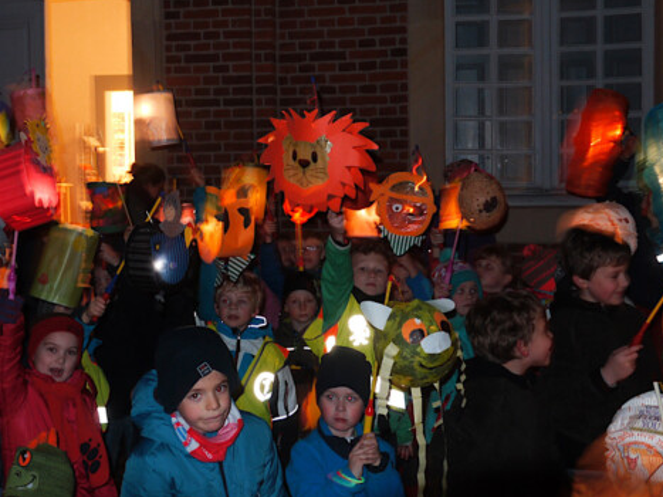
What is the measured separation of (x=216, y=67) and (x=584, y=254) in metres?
3.94

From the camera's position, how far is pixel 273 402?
13.7ft

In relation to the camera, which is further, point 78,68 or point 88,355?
point 78,68

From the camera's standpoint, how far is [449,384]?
4215mm

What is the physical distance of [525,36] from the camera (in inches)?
284

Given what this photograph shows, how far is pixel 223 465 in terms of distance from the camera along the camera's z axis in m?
3.05

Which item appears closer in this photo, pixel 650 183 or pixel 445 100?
pixel 650 183

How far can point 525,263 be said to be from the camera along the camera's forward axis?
5737 millimetres

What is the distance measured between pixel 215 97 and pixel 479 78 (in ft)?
6.53

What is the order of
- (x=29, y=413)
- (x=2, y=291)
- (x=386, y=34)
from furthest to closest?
(x=386, y=34)
(x=2, y=291)
(x=29, y=413)

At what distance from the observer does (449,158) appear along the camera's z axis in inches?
284

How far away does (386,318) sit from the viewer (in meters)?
3.76

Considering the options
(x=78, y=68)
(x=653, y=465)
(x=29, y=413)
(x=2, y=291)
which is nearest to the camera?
(x=653, y=465)

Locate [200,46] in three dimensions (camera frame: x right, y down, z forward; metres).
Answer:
(-0.98, -1.52, 7.06)

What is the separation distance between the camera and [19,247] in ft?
15.7

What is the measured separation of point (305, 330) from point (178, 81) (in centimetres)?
312

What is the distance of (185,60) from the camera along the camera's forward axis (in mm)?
7078

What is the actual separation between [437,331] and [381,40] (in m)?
3.94

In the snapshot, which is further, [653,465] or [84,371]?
[84,371]

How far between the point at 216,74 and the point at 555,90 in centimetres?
252

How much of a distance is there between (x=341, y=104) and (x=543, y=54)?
153cm

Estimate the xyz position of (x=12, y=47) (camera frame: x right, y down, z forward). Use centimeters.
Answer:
(-268, -169, 778)

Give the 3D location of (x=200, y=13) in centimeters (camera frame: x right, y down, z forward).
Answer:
(-98, -176, 704)
